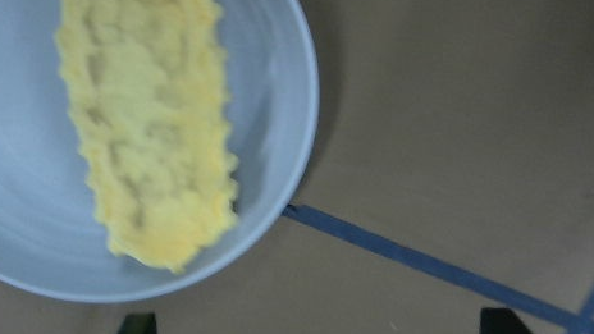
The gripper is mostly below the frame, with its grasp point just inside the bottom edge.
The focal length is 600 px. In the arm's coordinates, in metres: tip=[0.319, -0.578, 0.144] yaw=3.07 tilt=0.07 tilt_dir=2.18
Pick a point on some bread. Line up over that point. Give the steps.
Bread: pixel (147, 154)
Going straight down, the gripper lands at: (286, 195)
Gap right in the image ≈ -0.059 m
Gap up in the image ≈ 0.027 m
Image right, in the arm's axes = (cos(yaw), sin(yaw)) = (cos(3.07), sin(3.07)) = (-0.997, 0.072)
Image up, in the arm's axes = (-sin(yaw), cos(yaw)) = (-0.072, -0.997)
Move = gap right × image right + gap up × image up = -0.059 × (-0.997, 0.072) + 0.027 × (-0.072, -0.997) = (0.057, -0.031) m
New position = tip + move = (0.319, -0.578) + (0.057, -0.031) = (0.376, -0.609) m
Distance to move = √(0.057² + (-0.031)²) = 0.065 m
Already lined up (within 0.02 m)? 0.065 ≥ 0.02, so no
